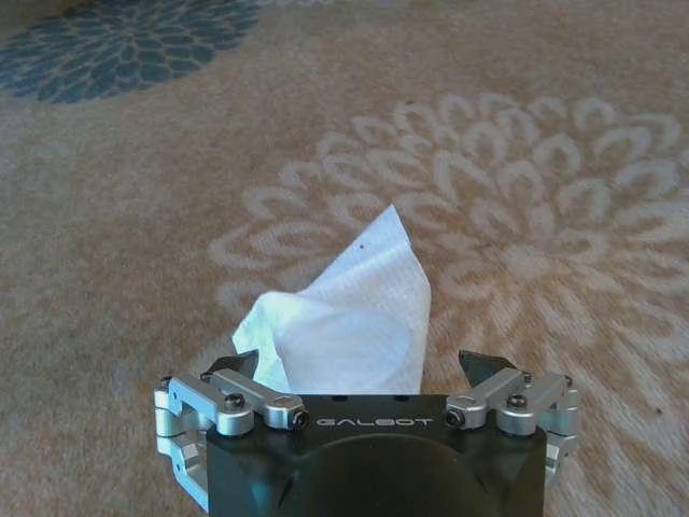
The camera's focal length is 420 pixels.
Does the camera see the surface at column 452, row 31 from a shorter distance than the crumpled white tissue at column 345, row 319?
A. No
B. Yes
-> A
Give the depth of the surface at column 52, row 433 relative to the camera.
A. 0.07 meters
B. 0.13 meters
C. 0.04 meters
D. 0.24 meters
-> D
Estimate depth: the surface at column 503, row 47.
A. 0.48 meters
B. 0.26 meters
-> A
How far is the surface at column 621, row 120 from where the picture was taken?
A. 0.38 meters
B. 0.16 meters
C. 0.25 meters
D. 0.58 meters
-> A
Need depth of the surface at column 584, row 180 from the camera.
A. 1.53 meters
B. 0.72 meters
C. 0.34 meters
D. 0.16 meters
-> C
